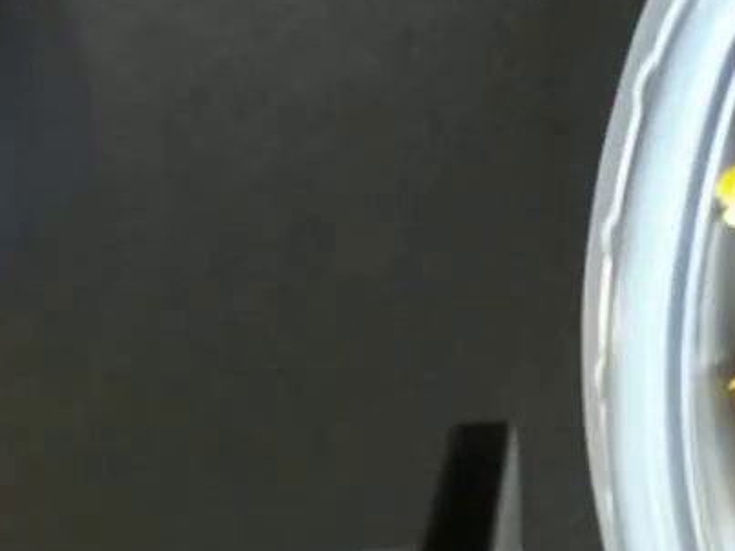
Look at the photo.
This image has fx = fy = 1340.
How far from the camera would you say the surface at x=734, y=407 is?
Approx. 25.3 centimetres
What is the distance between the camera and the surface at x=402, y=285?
Approx. 26.5 centimetres
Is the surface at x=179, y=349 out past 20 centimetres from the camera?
Yes
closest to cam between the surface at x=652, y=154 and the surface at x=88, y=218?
The surface at x=652, y=154
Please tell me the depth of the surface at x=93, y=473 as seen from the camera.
Approx. 29.1 centimetres
